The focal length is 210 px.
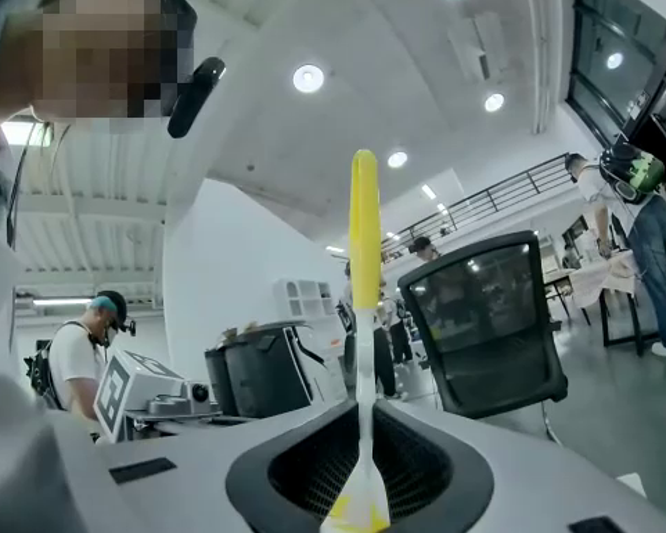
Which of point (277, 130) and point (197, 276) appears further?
point (277, 130)

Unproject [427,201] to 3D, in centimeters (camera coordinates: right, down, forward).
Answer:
(268.7, -198.7, 571.4)

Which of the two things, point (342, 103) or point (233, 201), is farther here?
point (342, 103)

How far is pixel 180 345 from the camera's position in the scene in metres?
1.702

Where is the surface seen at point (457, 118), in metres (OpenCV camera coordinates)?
(2.841, -3.783, 4.137)

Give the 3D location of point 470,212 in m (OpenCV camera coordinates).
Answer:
(3.606, -1.575, 4.888)

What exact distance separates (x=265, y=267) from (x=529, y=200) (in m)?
5.954

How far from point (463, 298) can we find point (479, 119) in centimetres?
603.6

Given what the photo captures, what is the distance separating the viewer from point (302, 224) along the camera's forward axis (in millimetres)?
6348

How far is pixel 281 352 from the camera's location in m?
1.338

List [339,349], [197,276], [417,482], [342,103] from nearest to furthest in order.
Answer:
[417,482] → [197,276] → [339,349] → [342,103]

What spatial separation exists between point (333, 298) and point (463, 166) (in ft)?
16.800

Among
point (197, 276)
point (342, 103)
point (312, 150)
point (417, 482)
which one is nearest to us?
point (417, 482)

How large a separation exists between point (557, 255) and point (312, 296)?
5.728 meters

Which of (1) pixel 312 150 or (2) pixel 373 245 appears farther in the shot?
(1) pixel 312 150

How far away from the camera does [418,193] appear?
228.61 inches

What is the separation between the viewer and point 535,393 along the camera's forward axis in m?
0.404

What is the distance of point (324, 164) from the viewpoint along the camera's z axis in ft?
17.467

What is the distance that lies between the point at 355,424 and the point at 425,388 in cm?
232.9

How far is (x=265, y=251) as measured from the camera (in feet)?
10.209

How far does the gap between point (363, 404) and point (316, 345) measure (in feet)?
5.431

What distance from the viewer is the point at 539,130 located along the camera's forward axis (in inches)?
138.15

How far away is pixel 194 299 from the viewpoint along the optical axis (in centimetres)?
201.4
